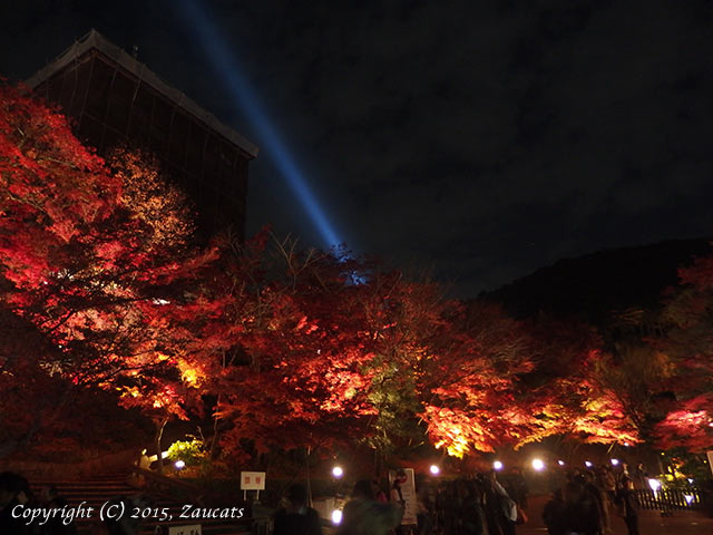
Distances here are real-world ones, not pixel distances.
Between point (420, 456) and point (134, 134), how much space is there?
71.4 ft

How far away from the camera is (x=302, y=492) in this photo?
15.3 feet

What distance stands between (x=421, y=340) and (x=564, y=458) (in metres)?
16.5

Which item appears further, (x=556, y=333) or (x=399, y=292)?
(x=556, y=333)

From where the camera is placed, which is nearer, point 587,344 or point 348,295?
point 348,295

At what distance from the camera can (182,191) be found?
25703mm

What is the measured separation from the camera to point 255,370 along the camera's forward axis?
15.1 m

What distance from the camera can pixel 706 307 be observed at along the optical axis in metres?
18.4

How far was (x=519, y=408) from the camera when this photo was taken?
20.9 meters

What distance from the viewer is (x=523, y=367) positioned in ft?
75.1

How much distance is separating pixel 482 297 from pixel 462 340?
3338 cm

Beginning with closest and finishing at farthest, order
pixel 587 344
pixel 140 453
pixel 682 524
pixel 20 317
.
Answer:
pixel 20 317
pixel 682 524
pixel 140 453
pixel 587 344

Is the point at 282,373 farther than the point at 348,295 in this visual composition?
No

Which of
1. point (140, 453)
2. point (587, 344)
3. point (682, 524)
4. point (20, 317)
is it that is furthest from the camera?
point (587, 344)

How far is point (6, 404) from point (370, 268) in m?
13.2

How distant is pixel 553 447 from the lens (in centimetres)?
2970

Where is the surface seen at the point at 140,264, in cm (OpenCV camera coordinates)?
(-621, -8, 1345)

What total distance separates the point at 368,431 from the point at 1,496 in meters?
13.9

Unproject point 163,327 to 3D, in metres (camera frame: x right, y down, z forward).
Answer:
(-5.33, 1.64, 12.89)

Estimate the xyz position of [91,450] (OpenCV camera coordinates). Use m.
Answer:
(-8.76, 6.07, 15.48)

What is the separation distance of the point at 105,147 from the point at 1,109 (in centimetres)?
757

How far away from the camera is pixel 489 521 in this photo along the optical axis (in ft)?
27.6

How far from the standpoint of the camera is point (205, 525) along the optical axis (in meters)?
12.2
